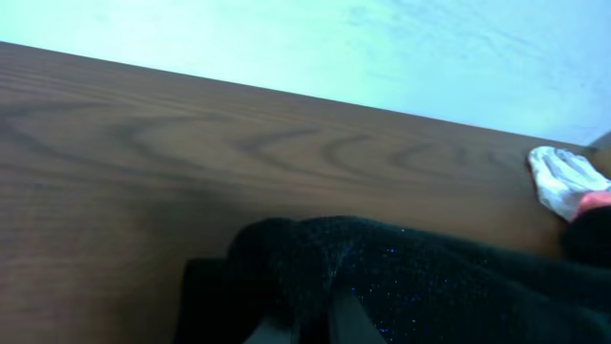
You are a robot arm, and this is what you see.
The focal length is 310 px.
The z-distance from the camera to pixel (41, 61) is 0.284 meters.
The range from the camera to pixel (151, 168) is 0.261 meters.
From the viewpoint of this photo, pixel (205, 132) is 0.312 meters away.
Comparing pixel (410, 152) and pixel (114, 46), the smaller distance from the camera belongs to pixel (114, 46).
The distance from pixel (433, 118) to pixel (290, 145) is 0.317 meters.
Seen from the camera, pixel (433, 118) lies at a depth of 0.545 meters.
The estimated depth of pixel (290, 145) from the camera is 0.351 meters.
